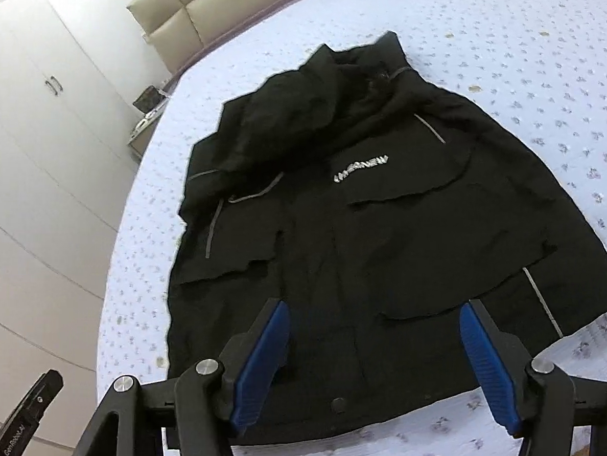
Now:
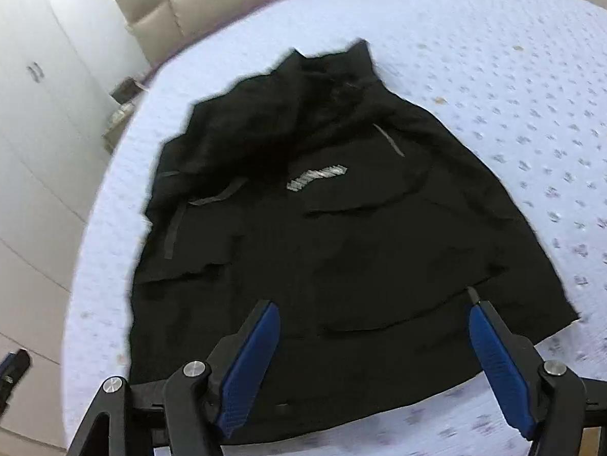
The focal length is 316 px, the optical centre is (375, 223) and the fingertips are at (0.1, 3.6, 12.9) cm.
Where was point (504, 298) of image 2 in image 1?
[554, 279]
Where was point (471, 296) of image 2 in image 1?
[526, 276]
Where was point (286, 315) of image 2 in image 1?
[339, 307]
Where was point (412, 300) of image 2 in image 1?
[467, 284]
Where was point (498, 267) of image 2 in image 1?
[550, 247]
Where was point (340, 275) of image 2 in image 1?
[392, 263]
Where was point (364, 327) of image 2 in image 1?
[420, 313]
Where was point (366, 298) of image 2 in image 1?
[421, 284]
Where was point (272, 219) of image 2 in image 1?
[316, 212]
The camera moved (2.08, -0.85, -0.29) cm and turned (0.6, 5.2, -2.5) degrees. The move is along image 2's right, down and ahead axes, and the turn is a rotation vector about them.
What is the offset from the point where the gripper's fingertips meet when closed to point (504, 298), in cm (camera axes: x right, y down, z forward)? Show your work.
In image 1: (554, 279)
Lens distortion: too large to triangulate
Depth by eye ≈ 24.9 cm
Right of the camera ≈ 11.1 cm
Down from the camera ≈ 6.5 cm
From the fingertips = (right, down, depth) − fingertips = (11.1, 6.5, 24.9) − (0.1, 3.6, 12.9) = (11.0, 2.9, 12.0) cm
Would closing now pinch that exact spot? no
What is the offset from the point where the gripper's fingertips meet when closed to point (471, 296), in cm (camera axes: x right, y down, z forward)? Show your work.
In image 1: (526, 276)
Lens distortion: too large to triangulate
Depth by eye ≈ 26.0 cm
Right of the camera ≈ 8.4 cm
Down from the camera ≈ 6.3 cm
From the fingertips = (right, down, depth) − fingertips = (8.4, 6.3, 26.0) − (0.1, 3.6, 12.9) = (8.3, 2.7, 13.1) cm
Would closing now pinch that exact spot? no
